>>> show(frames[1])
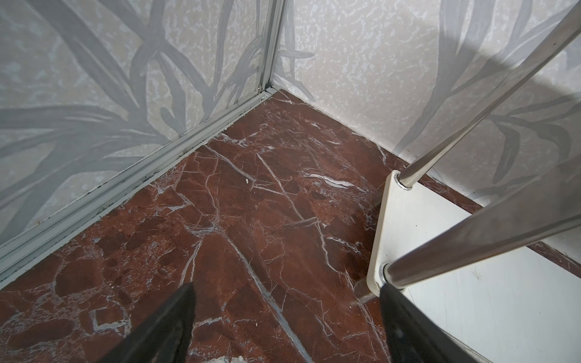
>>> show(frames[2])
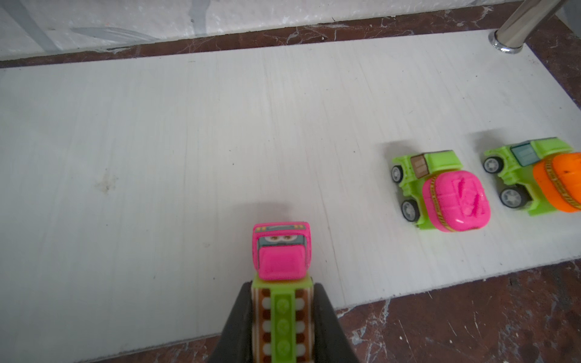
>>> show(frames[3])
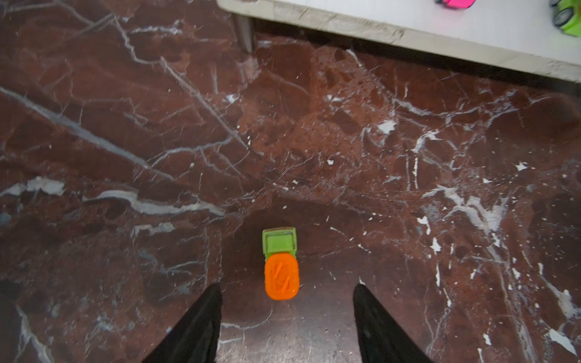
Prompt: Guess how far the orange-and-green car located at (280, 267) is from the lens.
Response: 149 millimetres.

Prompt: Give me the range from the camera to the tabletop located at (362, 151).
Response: 218 millimetres.

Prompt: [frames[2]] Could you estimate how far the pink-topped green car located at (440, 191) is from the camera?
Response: 105 millimetres.

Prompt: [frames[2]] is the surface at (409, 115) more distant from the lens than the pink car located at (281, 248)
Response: Yes.

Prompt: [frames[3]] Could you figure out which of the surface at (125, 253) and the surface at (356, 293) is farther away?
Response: The surface at (125, 253).

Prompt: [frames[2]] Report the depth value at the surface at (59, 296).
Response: 109 millimetres.

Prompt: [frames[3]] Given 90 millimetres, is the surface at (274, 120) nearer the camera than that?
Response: No.

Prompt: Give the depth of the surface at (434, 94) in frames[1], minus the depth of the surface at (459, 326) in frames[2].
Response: 257 millimetres.

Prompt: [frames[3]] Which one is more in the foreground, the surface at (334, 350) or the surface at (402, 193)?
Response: The surface at (334, 350).

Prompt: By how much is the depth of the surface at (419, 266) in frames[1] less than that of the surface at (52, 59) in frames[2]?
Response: 74 millimetres.

